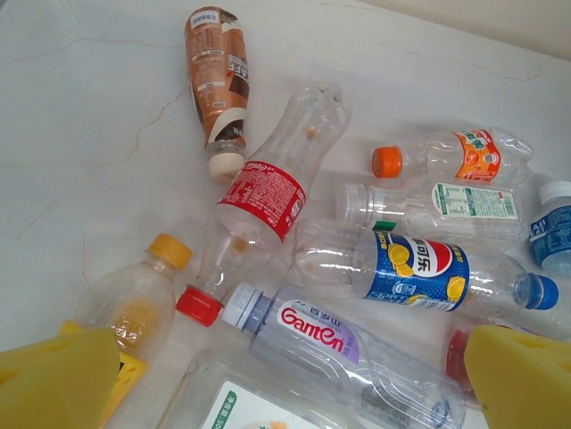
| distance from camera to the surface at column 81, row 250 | 28 centimeters |
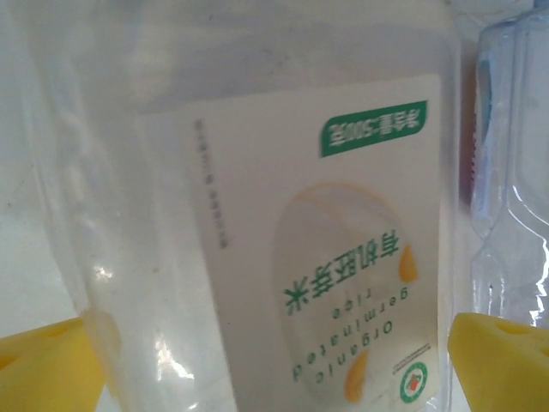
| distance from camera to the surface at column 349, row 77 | 12 centimeters |
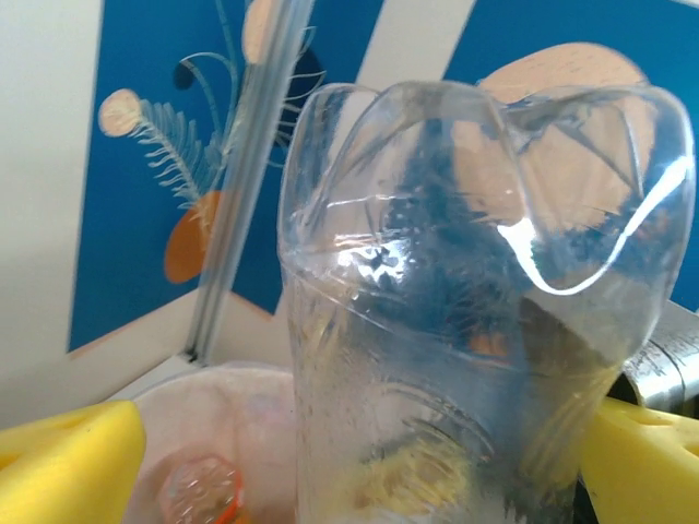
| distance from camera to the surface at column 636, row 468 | 7 centimeters |
